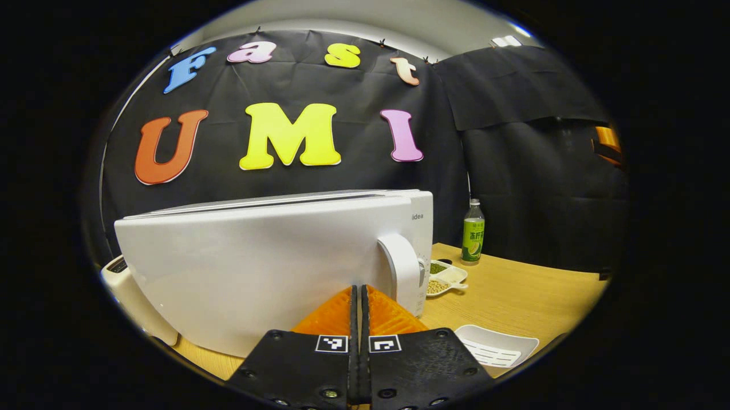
### How far back from the rounded vertical handle at (402, 274) is the spot at (280, 94) along the optical axis?
[A] 105 cm [B] 37 cm [C] 62 cm [D] 22 cm
B

### So which is further, the spot at (322, 318) or the spot at (481, 217)?
[A] the spot at (322, 318) [B] the spot at (481, 217)
B

### farther from camera: the green-labelled bottle at (473, 239) or the spot at (413, 84)?
[A] the spot at (413, 84) [B] the green-labelled bottle at (473, 239)
A

### What's nearer the camera in this picture, the spot at (375, 207) or the food tray at (445, 277)?
[A] the spot at (375, 207) [B] the food tray at (445, 277)
A

### The spot at (356, 306) is it farther from camera than the spot at (397, 255)?
[A] Yes [B] No
B

### Estimate the true distance between the food tray at (445, 277) and the rounded vertical handle at (402, 274).
[A] 32 cm [B] 22 cm
A

